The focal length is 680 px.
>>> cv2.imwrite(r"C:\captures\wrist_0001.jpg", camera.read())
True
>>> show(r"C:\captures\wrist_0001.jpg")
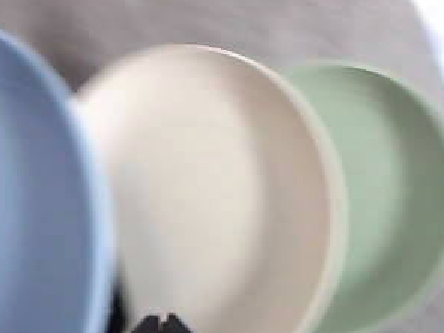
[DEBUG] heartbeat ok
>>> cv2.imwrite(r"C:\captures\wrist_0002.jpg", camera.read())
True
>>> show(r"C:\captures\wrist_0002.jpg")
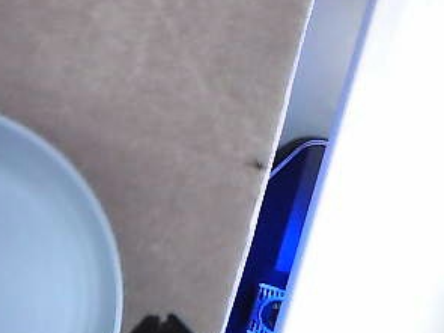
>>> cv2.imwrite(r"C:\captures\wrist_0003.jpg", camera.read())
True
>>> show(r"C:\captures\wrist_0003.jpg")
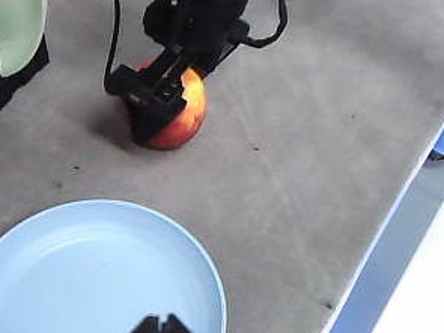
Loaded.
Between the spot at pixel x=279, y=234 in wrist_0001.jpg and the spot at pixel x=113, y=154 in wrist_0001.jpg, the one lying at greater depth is the spot at pixel x=113, y=154 in wrist_0001.jpg.
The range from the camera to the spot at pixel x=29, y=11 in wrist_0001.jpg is 543 mm.
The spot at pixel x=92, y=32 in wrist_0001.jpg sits 580 mm from the camera.
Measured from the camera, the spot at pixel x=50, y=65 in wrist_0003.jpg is 679 mm away.
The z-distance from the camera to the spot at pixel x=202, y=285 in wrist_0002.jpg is 356 mm.
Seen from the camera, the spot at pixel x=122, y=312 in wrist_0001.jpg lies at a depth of 386 mm.
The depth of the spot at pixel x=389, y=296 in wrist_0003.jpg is 559 mm.
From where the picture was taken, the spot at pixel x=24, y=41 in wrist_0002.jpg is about 363 mm away.
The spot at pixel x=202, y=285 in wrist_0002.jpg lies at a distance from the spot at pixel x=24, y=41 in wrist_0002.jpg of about 161 mm.
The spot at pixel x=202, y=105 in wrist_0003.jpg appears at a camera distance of 612 mm.
